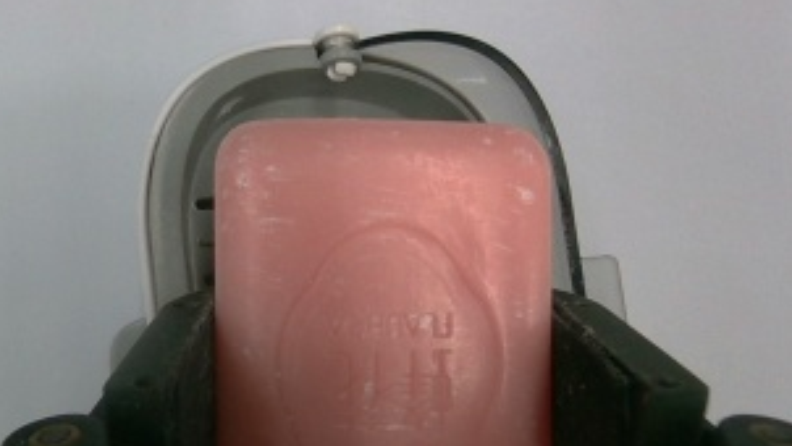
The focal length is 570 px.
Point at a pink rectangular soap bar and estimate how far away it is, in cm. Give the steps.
Pixel: (381, 287)
Edges: (218, 367), (546, 367)
Apparent size = 546 − 218 = 328 px
True size ≈ 4.9 cm
Depth = focal length × true size / apparent size = 570 × 4.9 / 328 = 8.5 cm
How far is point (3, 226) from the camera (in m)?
0.16
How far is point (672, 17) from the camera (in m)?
0.17
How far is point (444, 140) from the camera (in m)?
0.08
